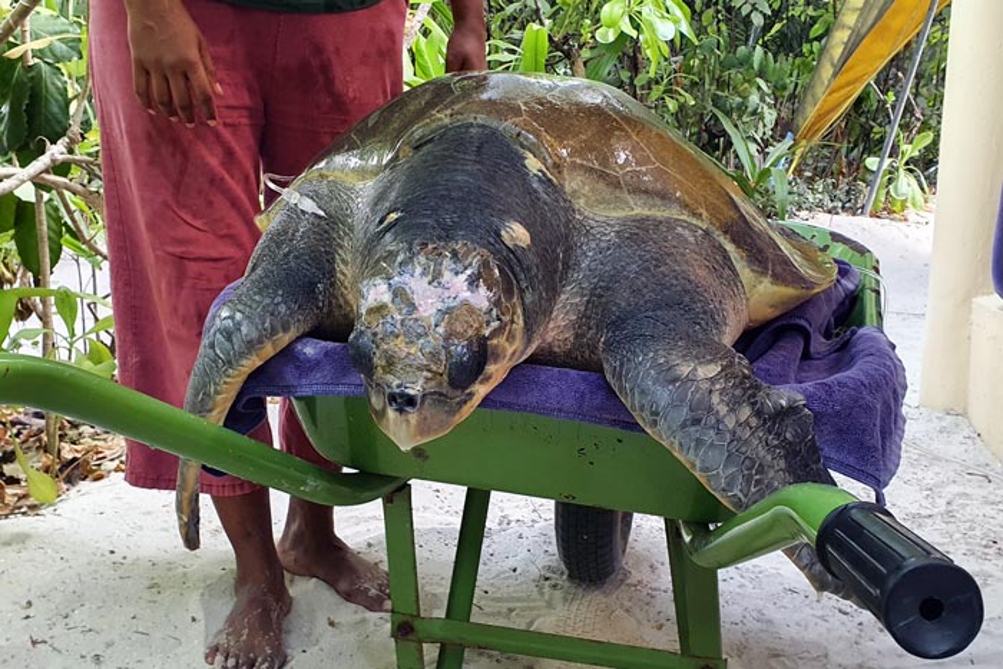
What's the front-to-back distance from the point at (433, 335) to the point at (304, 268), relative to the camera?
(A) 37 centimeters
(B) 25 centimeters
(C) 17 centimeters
(B) 25 centimeters
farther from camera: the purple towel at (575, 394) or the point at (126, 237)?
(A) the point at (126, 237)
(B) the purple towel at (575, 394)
(A) the point at (126, 237)
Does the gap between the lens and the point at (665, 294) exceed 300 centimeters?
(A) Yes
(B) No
(B) No
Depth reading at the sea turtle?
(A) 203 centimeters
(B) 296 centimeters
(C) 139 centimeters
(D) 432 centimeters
(C) 139 centimeters
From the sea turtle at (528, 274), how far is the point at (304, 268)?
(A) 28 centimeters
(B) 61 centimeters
(A) 28 centimeters
